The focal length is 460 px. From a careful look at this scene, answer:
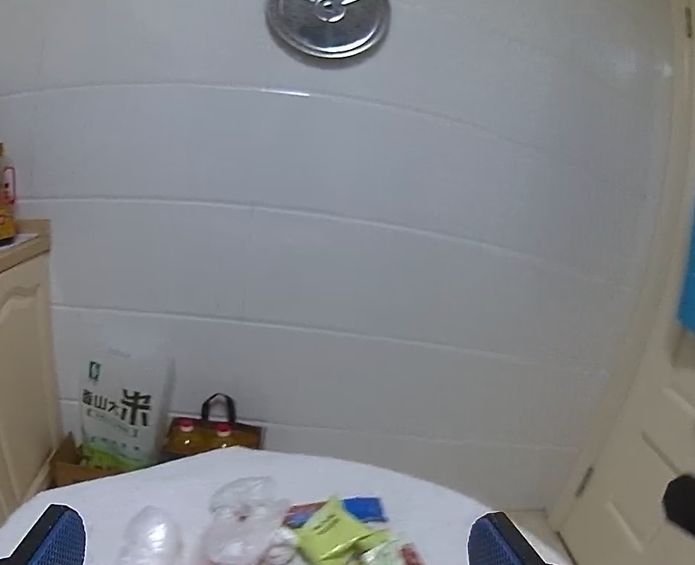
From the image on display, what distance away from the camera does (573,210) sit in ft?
4.262

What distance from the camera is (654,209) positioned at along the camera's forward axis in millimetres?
1289

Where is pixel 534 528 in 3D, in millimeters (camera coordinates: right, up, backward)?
(709, -834, -1401)

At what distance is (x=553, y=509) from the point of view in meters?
1.545

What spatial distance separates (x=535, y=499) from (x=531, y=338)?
0.674 metres

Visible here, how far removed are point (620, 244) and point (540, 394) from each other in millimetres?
567

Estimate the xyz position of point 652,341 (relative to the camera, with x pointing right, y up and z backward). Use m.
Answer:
(1.066, -0.148, -1.346)

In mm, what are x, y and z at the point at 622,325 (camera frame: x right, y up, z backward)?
(948, -104, -1388)

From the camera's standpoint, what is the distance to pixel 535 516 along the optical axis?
4.824 ft

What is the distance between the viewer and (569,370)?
1422 mm

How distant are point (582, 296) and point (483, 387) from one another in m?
0.445

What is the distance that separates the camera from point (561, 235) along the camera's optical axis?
131.6cm

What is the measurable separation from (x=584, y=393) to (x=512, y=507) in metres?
0.512

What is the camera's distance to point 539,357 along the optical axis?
4.613 feet

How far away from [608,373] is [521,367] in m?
0.360

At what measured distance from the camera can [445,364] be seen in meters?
1.383

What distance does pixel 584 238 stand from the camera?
4.324 ft

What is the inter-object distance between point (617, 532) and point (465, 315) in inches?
36.04
